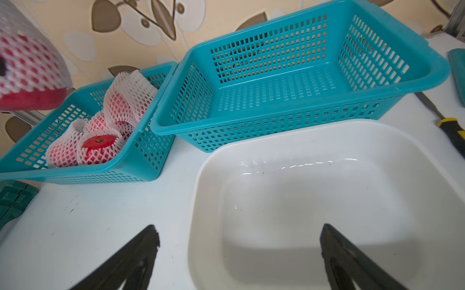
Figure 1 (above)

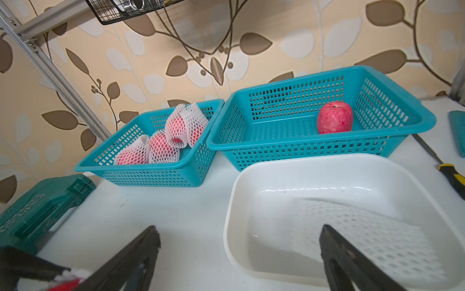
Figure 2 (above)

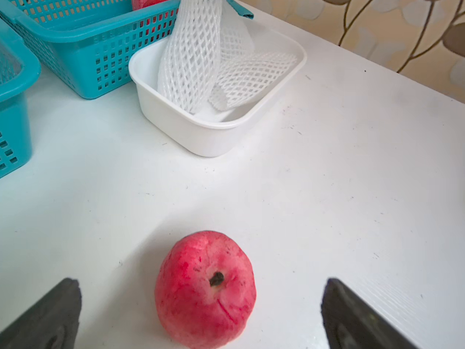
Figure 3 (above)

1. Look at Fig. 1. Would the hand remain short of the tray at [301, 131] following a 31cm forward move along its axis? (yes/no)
no
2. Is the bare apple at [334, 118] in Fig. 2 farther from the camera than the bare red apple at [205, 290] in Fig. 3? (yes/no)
yes
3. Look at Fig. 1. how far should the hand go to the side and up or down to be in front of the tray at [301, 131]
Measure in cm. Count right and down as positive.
[8.2, -0.8]
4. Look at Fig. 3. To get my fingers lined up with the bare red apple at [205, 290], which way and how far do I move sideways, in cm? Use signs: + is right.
0.2
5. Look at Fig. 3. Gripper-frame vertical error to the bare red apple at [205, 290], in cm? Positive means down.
5.0
